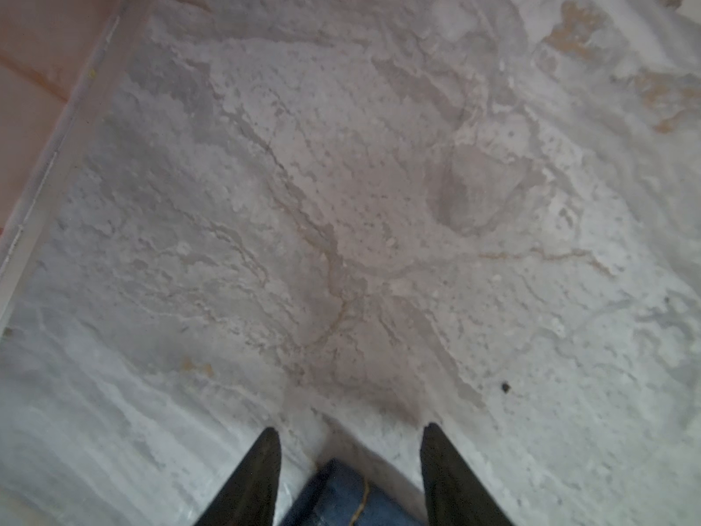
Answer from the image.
From the lens, the spot at pixel <224, 103> is about 10 cm away.
The actual distance between the spot at pixel <582, 115> and the spot at pixel <224, 103> is close to 12 cm.
The distance from the camera to the spot at pixel <358, 205> is 10 cm.
The distance from the spot at pixel <358, 205> to the spot at pixel <412, 463> is 9 cm.
The range from the camera to the spot at pixel <383, 37> is 10 cm.
The estimated depth of the spot at pixel <582, 115> from the camera is 10 cm.
